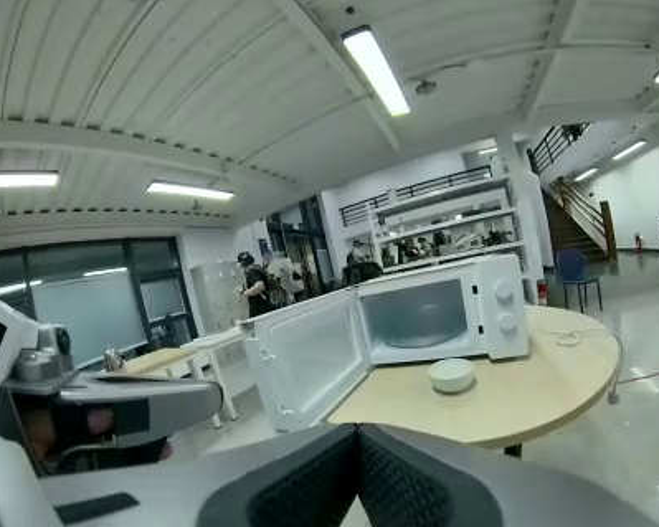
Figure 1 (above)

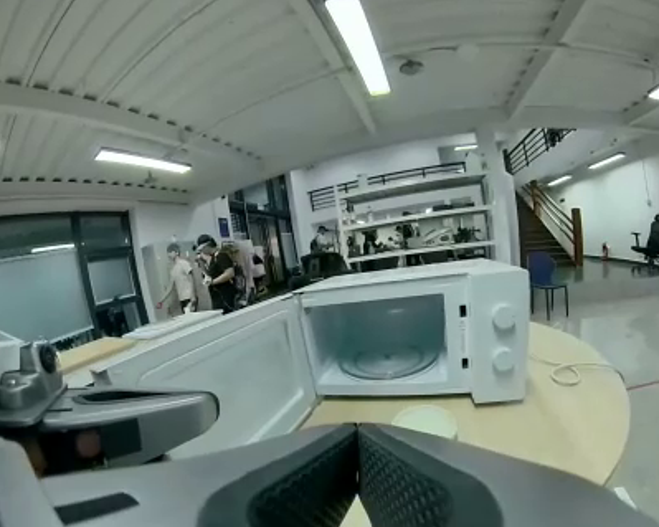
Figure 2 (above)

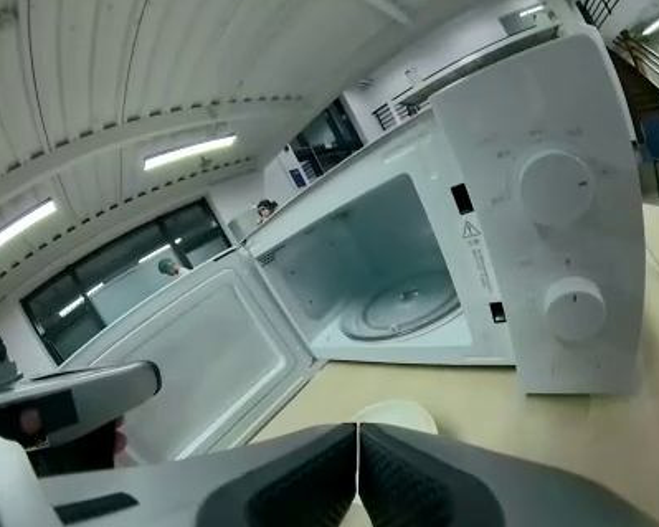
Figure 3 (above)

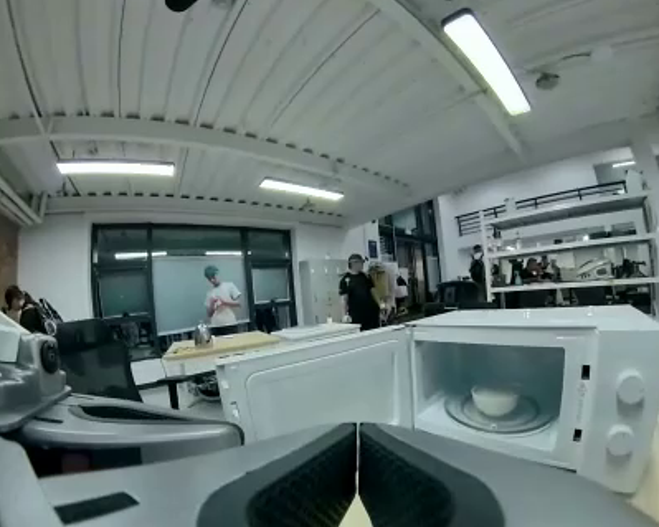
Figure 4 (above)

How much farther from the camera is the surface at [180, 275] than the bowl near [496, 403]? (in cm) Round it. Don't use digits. three hundred fifty-one centimetres
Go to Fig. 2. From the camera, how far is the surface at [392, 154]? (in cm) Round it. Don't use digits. four hundred seventy-seven centimetres
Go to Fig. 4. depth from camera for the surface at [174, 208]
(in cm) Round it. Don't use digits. three hundred seventy-five centimetres
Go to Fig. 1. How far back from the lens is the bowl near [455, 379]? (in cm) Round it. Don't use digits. forty-three centimetres
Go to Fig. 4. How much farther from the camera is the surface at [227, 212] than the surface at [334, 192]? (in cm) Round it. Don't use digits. seventy-four centimetres
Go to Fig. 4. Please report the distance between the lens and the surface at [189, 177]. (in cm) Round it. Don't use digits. three hundred twenty-nine centimetres
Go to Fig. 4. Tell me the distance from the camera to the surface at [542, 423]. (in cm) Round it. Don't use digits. thirty centimetres
